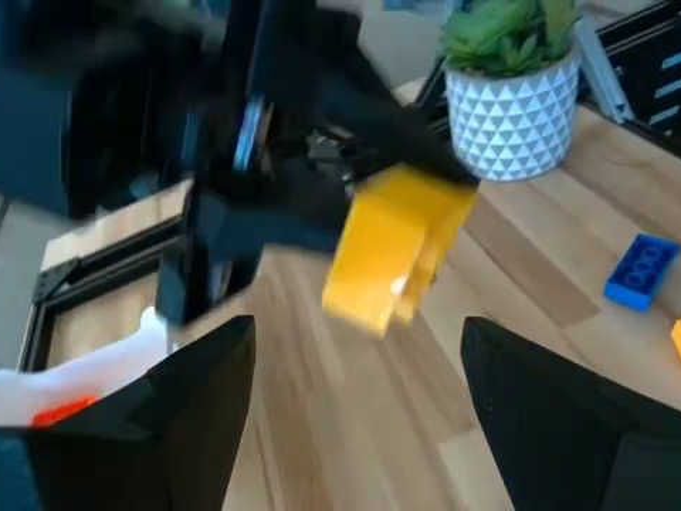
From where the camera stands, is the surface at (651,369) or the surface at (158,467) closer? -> Of the two, the surface at (651,369) and the surface at (158,467), the one nearest the camera is the surface at (158,467).
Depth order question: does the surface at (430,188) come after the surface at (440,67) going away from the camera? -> No
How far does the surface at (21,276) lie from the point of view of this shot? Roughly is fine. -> Looking through the camera, the surface at (21,276) is about 226 centimeters away.
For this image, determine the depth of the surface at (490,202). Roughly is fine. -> Along the camera's viewing axis, the surface at (490,202) is 51 centimeters out.
